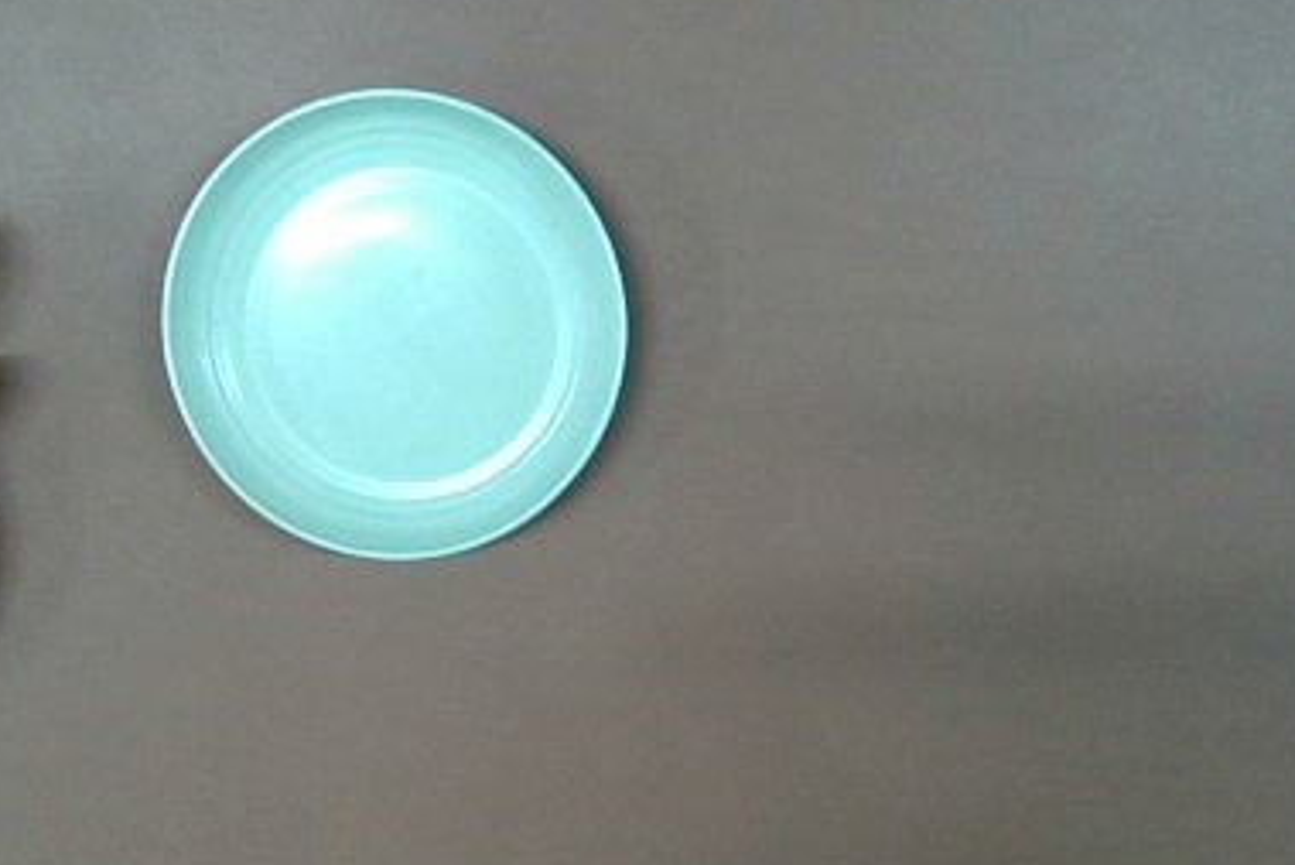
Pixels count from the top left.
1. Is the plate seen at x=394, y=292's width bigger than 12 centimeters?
Yes
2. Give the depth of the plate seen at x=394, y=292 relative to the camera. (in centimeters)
Somewhere near 57.7 centimeters.
